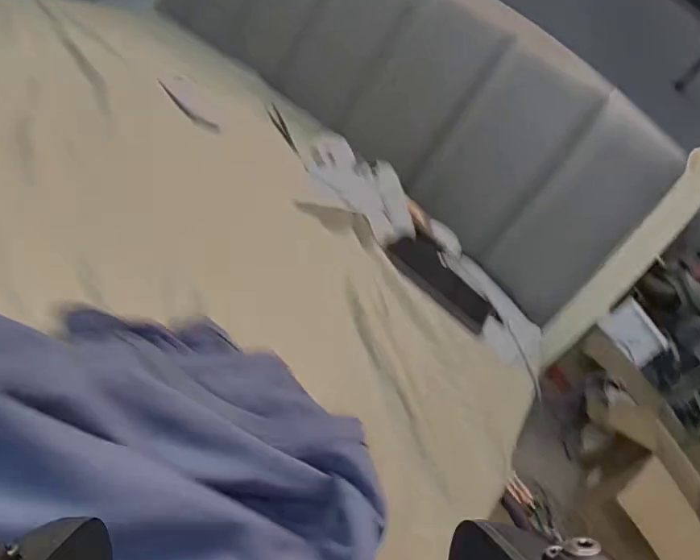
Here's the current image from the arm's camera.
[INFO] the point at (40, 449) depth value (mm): 141
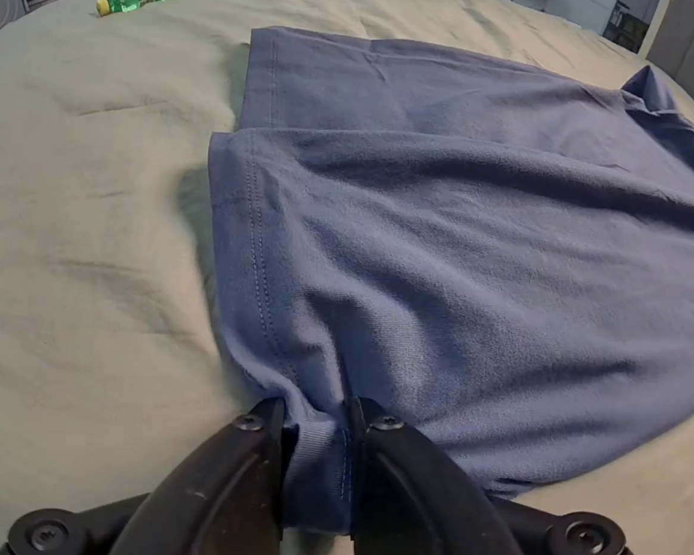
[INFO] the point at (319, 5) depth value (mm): 323
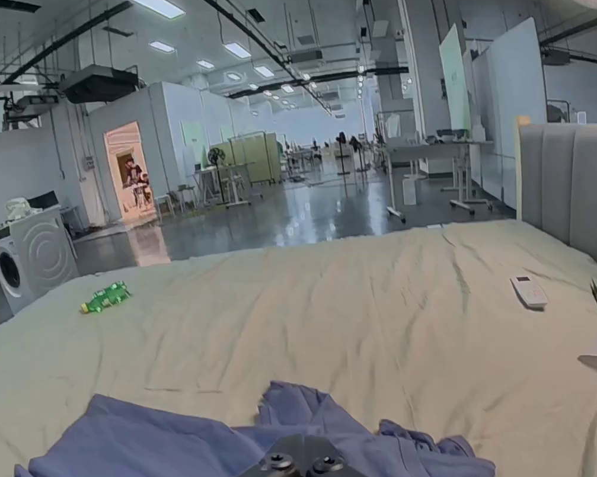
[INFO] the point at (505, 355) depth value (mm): 428
